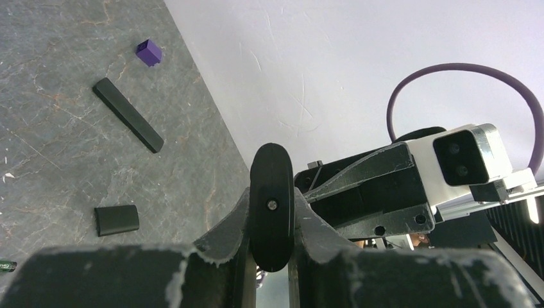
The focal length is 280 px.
the surface at (120, 51) z distance from camera: 21 inches.
the surface at (247, 235) depth (from camera): 3 inches.
which nearer the surface at (385, 101) vs the surface at (337, 213): The surface at (337, 213).
